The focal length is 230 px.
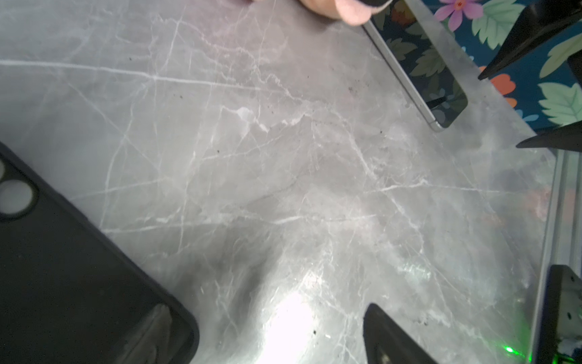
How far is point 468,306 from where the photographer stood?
21.0 cm

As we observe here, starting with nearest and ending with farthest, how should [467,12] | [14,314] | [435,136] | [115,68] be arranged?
[14,314]
[115,68]
[435,136]
[467,12]

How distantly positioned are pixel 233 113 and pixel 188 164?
49 millimetres

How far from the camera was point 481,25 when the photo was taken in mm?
352

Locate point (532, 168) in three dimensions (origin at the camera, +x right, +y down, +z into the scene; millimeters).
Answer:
(295, -14, 312)

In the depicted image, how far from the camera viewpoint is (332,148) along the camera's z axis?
0.192 metres

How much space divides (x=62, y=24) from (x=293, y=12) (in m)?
0.174

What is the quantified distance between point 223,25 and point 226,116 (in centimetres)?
7.4

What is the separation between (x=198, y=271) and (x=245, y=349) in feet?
0.168

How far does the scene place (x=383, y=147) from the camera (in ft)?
0.713

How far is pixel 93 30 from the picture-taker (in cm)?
13.6

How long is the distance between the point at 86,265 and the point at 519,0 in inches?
20.18

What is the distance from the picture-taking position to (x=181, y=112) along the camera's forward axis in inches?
5.78

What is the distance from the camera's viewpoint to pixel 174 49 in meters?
0.156

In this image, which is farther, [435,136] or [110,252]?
[435,136]

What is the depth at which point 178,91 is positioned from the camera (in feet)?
0.490

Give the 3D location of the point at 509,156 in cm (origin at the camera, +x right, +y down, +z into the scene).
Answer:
(25.8, -2.8, 29.9)

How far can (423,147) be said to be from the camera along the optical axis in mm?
240

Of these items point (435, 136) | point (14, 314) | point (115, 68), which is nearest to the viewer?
point (14, 314)

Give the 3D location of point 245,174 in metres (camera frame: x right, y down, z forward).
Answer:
(-0.033, -0.005, 0.155)

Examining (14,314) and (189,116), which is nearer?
(14,314)

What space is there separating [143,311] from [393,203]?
195 mm

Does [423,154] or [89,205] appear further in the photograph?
[423,154]
